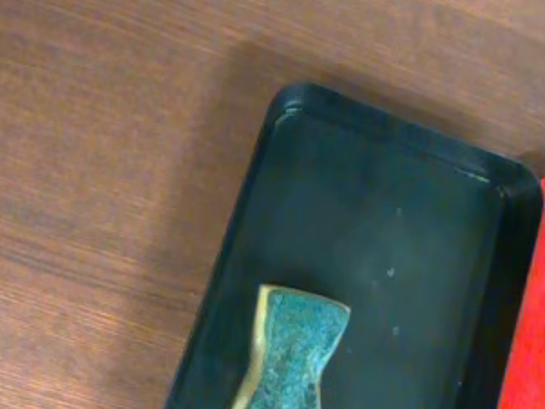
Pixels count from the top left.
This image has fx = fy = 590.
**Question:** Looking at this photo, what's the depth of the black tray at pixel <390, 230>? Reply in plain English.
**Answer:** That's 39.9 cm.

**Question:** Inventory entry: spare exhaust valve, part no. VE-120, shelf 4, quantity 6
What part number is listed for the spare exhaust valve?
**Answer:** VE-120

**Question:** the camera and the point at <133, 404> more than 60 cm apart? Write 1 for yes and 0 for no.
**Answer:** 0

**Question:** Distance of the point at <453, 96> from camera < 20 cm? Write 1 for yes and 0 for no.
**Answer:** 0

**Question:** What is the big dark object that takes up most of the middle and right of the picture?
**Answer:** A black tray

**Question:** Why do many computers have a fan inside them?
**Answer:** A fan moves air through the computer to carry heat away from parts such as the processor.

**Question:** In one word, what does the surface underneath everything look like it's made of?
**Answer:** Wood

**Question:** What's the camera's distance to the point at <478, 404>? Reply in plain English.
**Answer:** Its depth is about 37.3 cm.

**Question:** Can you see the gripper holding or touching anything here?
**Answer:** No, the gripper isn't visible and nothing is seen being held or touched.

